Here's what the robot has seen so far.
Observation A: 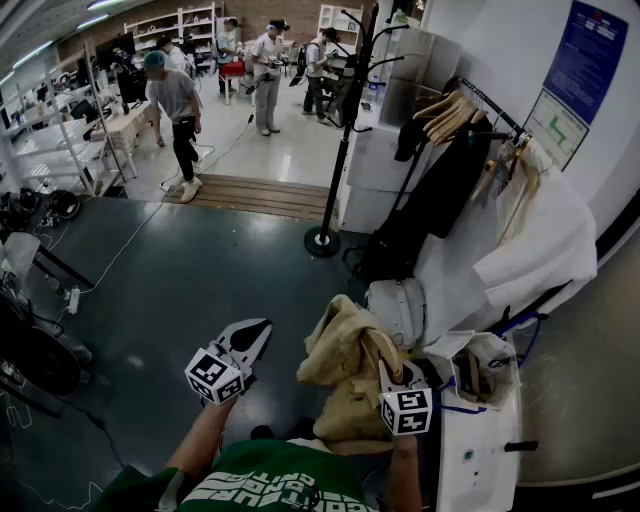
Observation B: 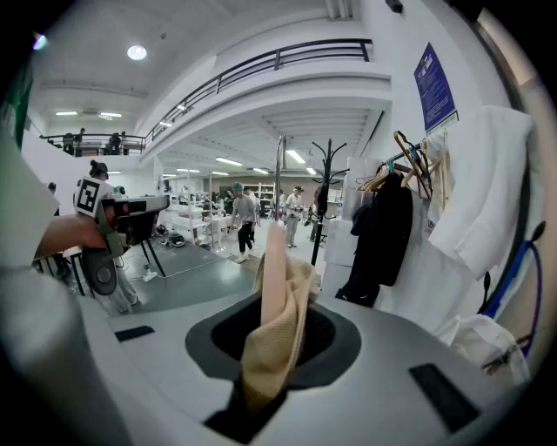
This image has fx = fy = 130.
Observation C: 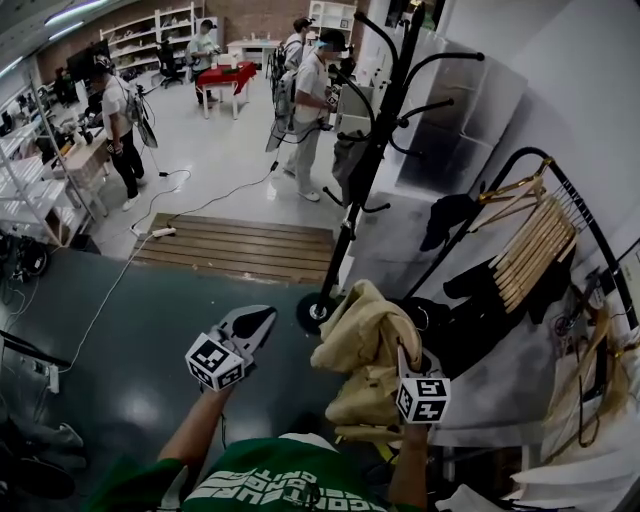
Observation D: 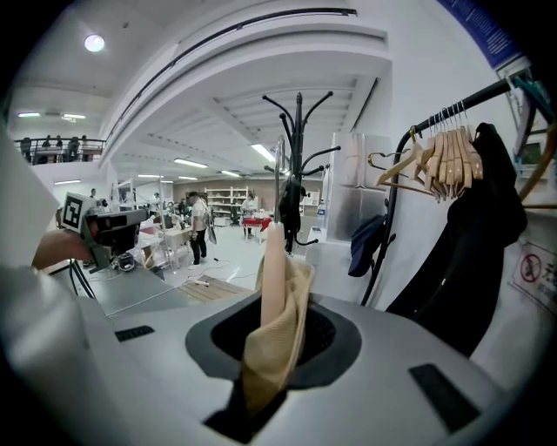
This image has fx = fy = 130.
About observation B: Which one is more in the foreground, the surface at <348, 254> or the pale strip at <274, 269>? the pale strip at <274, 269>
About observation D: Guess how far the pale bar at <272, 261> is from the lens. 0.09 m
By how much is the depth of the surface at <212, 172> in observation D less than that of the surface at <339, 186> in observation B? 1.30 m
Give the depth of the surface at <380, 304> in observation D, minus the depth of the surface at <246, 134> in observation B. -2.16 m
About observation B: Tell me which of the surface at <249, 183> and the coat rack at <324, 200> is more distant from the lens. the surface at <249, 183>
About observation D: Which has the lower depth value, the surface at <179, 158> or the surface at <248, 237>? the surface at <179, 158>
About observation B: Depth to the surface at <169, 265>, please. 1.77 m
